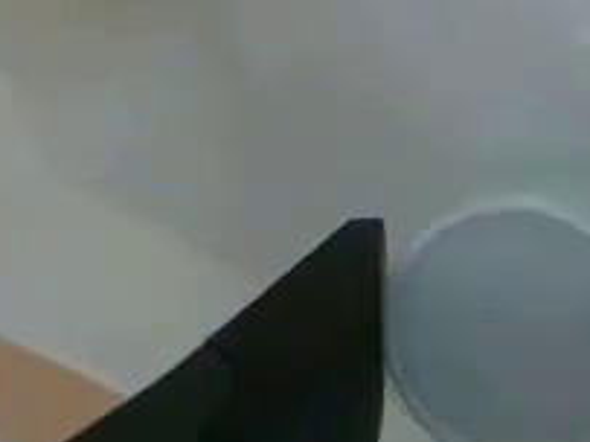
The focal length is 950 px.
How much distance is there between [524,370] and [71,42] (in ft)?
0.367

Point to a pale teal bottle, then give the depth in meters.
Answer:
(510, 332), 0.092 meters

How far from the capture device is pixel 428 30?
160mm

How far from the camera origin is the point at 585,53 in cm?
15.5

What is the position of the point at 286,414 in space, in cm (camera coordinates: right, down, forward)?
(0.0, 1.3, 6.6)

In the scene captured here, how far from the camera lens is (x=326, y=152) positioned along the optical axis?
168mm

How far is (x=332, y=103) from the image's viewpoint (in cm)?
16.6

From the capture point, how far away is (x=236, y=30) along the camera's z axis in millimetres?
167

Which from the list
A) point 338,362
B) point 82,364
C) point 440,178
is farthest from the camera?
point 82,364

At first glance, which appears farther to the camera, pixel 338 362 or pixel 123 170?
pixel 123 170

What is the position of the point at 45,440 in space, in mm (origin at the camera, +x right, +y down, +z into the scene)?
(-46, 40, 192)

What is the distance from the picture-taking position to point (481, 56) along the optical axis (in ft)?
0.522

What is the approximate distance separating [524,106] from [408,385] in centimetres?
7.9

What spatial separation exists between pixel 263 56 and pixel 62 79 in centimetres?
3.7

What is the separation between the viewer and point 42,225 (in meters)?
0.181

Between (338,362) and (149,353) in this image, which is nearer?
(338,362)

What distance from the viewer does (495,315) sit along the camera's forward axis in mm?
92

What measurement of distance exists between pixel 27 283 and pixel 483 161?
0.283 ft
